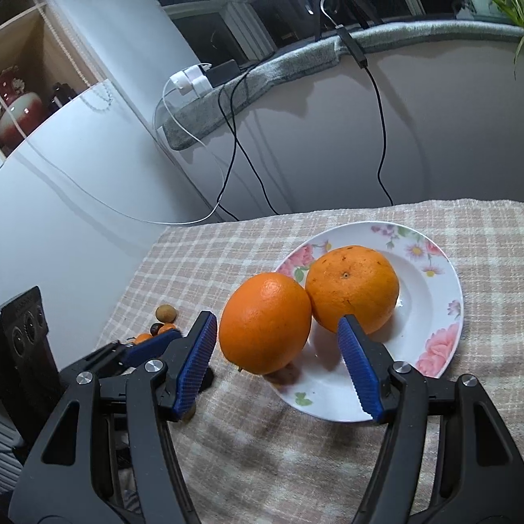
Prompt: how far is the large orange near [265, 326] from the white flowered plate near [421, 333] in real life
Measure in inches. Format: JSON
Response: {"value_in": 4.7}

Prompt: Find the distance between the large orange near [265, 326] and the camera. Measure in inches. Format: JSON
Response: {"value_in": 5.9}

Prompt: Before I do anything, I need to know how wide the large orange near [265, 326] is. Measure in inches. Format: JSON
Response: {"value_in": 2.4}

